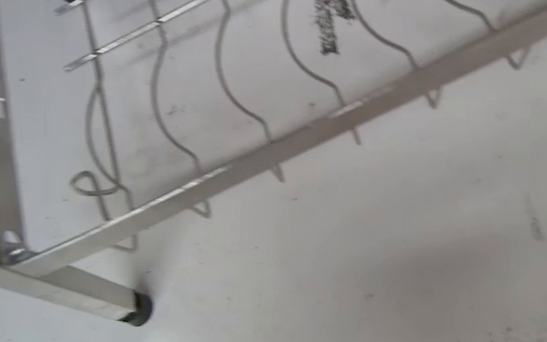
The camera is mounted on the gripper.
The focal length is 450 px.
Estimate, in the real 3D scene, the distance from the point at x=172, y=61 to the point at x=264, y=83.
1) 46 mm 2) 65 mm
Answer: 2
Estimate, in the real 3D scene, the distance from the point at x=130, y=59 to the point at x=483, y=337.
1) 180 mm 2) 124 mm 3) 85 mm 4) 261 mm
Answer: 4
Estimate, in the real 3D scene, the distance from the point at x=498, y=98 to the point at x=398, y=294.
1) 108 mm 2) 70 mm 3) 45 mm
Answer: 1
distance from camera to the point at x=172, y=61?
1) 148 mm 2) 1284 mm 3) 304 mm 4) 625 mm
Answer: 3
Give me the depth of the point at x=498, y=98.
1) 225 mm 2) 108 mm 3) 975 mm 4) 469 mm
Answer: 1
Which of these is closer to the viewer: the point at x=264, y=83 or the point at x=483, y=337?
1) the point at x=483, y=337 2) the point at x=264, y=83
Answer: 1
